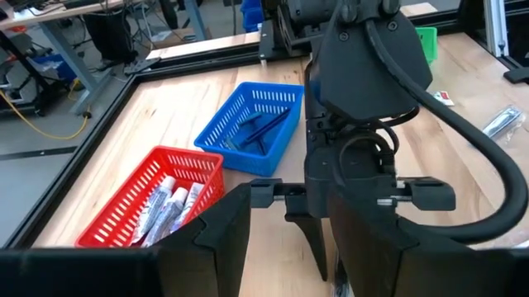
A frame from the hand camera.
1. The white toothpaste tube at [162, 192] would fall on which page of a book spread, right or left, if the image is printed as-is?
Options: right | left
left
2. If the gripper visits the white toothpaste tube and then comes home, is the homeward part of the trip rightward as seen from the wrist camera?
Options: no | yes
yes
